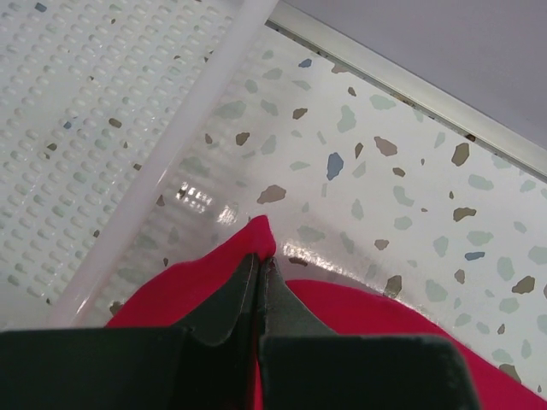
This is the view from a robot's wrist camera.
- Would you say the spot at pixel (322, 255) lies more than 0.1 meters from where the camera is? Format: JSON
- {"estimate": true}
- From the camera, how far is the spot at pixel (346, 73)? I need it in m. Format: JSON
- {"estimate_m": 0.263}
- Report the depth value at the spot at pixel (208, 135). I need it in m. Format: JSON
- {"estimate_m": 0.255}
